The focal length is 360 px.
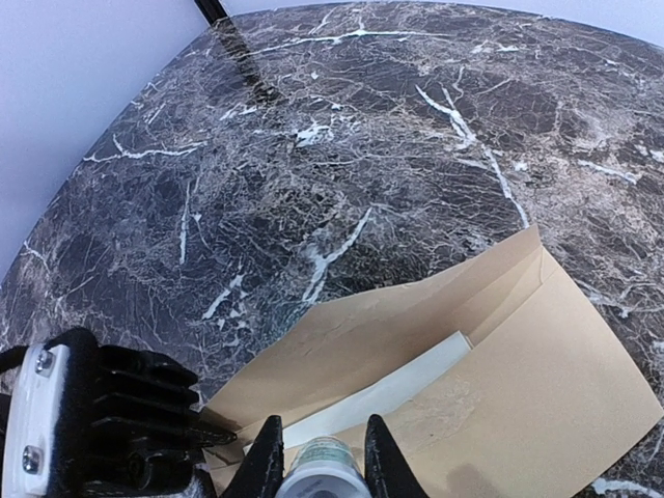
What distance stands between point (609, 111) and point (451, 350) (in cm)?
21.2

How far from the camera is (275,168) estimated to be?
26.6 centimetres

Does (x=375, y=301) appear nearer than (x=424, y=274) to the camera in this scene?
Yes

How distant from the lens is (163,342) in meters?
0.22

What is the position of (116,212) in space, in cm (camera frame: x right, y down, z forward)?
(-21.5, -4.0, 32.9)

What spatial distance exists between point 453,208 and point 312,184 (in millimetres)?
98

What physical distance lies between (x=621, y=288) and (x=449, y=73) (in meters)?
0.21

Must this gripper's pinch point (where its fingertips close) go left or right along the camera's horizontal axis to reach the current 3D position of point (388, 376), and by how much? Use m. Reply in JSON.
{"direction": "right", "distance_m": 0.030}

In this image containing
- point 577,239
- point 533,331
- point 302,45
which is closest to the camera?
point 533,331

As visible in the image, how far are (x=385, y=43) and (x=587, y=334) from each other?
0.31m

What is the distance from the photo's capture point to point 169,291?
0.804ft

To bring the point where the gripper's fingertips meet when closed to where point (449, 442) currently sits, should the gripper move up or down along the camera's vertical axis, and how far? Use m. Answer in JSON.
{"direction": "down", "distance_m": 0.032}

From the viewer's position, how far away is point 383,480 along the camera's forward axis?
2.44 inches

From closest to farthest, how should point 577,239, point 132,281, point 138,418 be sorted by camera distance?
point 138,418 < point 577,239 < point 132,281

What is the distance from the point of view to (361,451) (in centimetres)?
14.6

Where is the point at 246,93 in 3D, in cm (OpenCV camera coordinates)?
(-8.0, -16.4, 34.4)

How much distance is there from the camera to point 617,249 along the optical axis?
0.15 meters

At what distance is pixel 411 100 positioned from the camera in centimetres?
25.4

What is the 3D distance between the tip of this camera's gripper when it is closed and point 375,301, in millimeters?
76

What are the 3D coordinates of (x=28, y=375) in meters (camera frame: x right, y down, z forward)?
(-0.081, 0.034, 0.070)

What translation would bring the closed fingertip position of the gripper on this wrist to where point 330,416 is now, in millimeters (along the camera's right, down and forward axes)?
(4, 28, 64)

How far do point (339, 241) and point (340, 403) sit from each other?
9.6 cm

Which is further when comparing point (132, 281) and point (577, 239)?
point (132, 281)

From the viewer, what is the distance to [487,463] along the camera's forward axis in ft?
0.41

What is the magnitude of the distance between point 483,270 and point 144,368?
14.2cm

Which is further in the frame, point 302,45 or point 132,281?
point 302,45

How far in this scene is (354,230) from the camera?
0.702 feet
